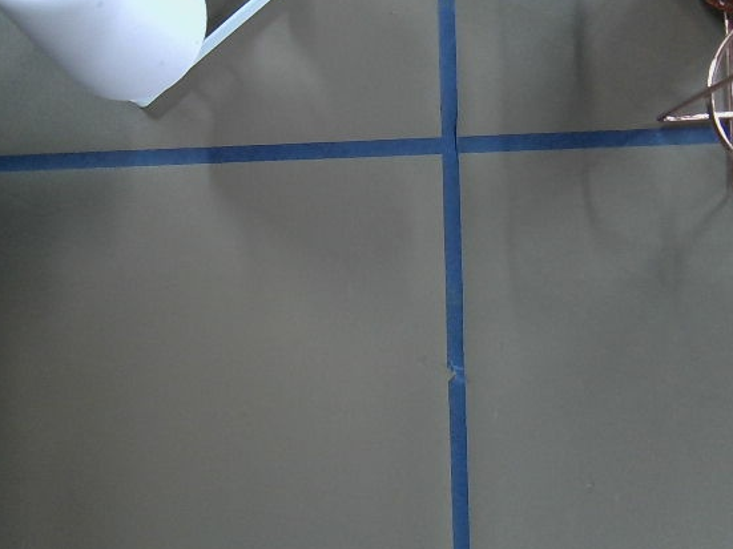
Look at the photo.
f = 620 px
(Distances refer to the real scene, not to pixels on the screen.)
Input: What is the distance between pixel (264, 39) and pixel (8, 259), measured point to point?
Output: 0.205 m
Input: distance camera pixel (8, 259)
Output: 0.373 m
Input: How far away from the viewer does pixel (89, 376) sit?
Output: 0.374 m
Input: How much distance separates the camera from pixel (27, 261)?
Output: 0.373 m
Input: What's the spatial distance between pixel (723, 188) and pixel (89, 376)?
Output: 0.391 m
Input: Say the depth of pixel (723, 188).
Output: 0.361 m
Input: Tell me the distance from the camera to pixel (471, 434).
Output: 0.369 m
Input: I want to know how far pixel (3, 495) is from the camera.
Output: 0.377 m
